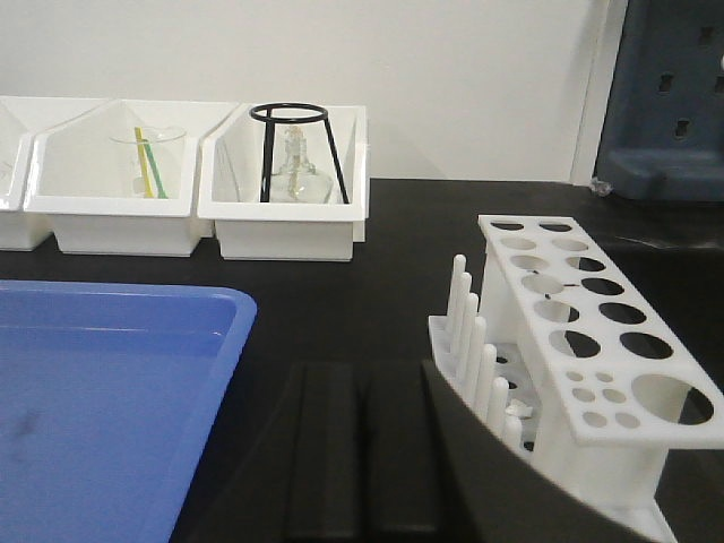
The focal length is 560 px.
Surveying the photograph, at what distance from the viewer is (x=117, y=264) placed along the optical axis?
0.534 meters

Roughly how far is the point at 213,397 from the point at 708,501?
10.81 inches

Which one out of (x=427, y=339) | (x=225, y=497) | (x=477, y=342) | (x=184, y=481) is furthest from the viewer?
(x=427, y=339)

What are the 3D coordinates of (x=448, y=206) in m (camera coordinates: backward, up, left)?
(-0.686, 0.059, -0.106)

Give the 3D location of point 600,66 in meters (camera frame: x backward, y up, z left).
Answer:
(-0.701, 0.236, -0.297)

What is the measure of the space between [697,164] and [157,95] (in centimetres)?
69.7

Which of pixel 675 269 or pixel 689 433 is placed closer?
pixel 689 433

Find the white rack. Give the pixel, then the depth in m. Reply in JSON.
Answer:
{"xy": [588, 339], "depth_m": 0.273}

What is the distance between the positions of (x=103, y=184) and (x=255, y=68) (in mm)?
246

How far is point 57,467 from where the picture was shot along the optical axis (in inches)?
12.20

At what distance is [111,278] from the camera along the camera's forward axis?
50.9 cm

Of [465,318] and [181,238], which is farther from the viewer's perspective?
[181,238]

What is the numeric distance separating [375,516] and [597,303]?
0.839 feet

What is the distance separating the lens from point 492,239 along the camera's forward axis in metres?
0.370

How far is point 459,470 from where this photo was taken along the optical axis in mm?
75

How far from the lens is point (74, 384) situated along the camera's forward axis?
1.231ft

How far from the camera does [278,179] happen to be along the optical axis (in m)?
0.576

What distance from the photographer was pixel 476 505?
0.066m
